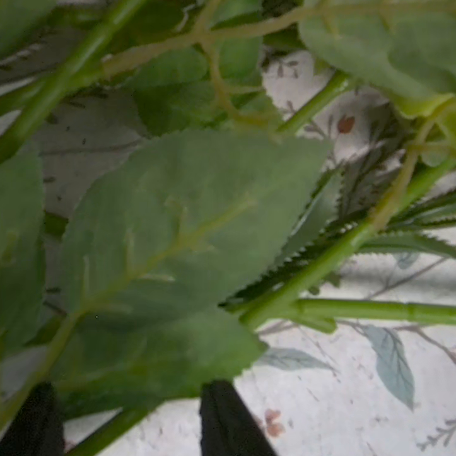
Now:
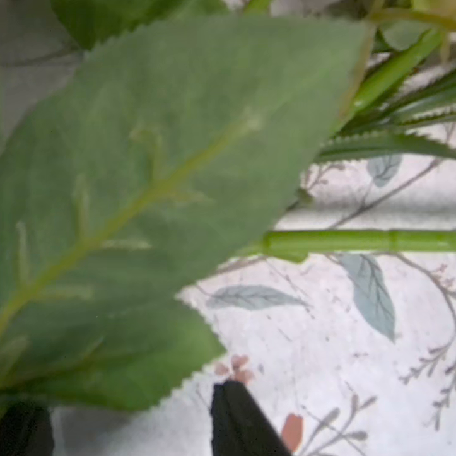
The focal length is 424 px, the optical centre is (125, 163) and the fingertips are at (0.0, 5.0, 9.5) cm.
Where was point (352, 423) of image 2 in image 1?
out of view
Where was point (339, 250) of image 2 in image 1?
[362, 319]
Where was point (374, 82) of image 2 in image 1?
[412, 190]
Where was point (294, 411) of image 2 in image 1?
out of view
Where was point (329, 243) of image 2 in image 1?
[353, 311]
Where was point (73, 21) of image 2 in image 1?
[153, 122]
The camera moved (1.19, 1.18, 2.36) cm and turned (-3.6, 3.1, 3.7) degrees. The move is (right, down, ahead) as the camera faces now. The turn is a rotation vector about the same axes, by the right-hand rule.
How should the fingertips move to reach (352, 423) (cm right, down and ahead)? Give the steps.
In image 1: out of view, so can't triangulate
Depth: about 12.4 cm
Right of the camera: about 6.7 cm
Down from the camera: about 7.1 cm
From the fingertips = (right, down, depth) - fingertips = (6.7, 7.1, 12.4) - (0.0, 5.0, 9.5) = (6.7, 2.1, 2.9) cm
Would closing now pinch that exact spot? no
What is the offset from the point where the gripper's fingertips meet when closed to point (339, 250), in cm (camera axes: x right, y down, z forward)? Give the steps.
In image 1: (362, 319)
Lens distortion: small, but non-square pixels can throw off triangulation
Depth: about 11.4 cm
Right of the camera = (x - centre x) * depth / focal length = (339 - 125) * 11.4 / 424 = 5.8 cm
Down from the camera = (y - centre y) * depth / focal length = (250 - 163) * 11.4 / 424 = 2.3 cm
From the fingertips = (right, down, depth) - fingertips = (5.8, 2.3, 11.4) - (0.0, 5.0, 9.5) = (5.8, -2.7, 1.9) cm
Would closing now pinch that exact spot? no
